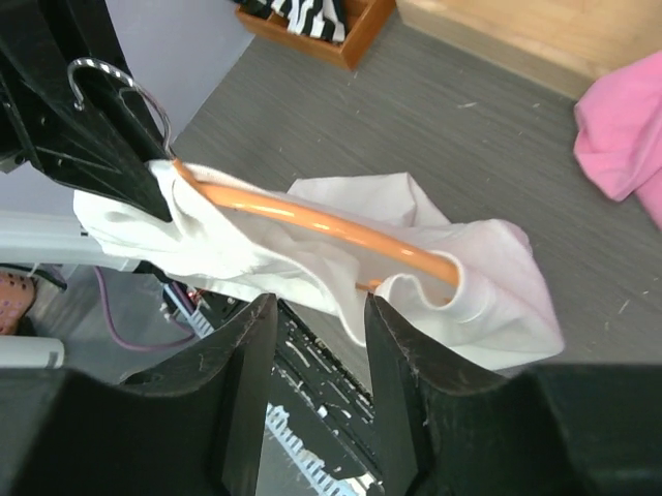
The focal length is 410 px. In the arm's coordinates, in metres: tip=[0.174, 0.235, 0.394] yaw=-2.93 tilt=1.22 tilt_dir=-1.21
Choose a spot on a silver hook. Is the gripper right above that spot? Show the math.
Silver hook: pixel (90, 62)
Going straight down, the gripper lands at: (448, 358)
Offset right in the picture: about -0.108 m
Offset up in the picture: about 0.120 m
Picture right, in the arm's axes = (cos(yaw), sin(yaw)) = (cos(-2.93), sin(-2.93)) = (-0.978, -0.210)
Picture up, in the arm's axes = (-sin(yaw), cos(yaw)) = (0.210, -0.978)
Move = offset right * picture right + offset up * picture up = -0.108 * (-0.978, -0.210) + 0.120 * (0.210, -0.978) = (0.131, -0.095) m
Target = tip + move = (0.174, 0.235) + (0.131, -0.095) = (0.305, 0.140) m
Length of the move = sqrt(0.131^2 + (-0.095)^2) = 0.162 m
Lined up (within 0.02 m)? 0.162 >= 0.02, so no
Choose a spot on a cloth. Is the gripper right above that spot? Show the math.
Cloth: pixel (498, 320)
Going straight down, the gripper lands at: (448, 358)
Offset right in the picture: about 0.059 m
Offset up in the picture: about 0.005 m
Picture right, in the arm's axes = (cos(yaw), sin(yaw)) = (cos(-2.93), sin(-2.93)) = (-0.978, -0.210)
Picture up, in the arm's axes = (-sin(yaw), cos(yaw)) = (0.210, -0.978)
Move = offset right * picture right + offset up * picture up = 0.059 * (-0.978, -0.210) + 0.005 * (0.210, -0.978) = (-0.057, -0.017) m
Target = tip + move = (0.174, 0.235) + (-0.057, -0.017) = (0.117, 0.218) m
Length of the move = sqrt((-0.057)^2 + (-0.017)^2) = 0.059 m
Lined up (within 0.02 m)? 0.059 >= 0.02, so no
